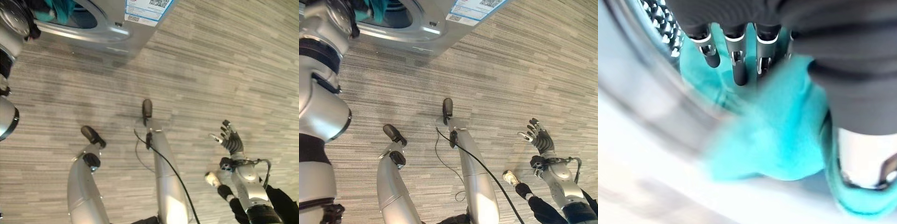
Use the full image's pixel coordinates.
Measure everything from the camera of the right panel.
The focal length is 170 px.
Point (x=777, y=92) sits 11 cm from the camera.
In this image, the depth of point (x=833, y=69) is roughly 6 cm.
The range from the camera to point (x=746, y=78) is 14 cm.
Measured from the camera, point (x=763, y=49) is 11 cm away.
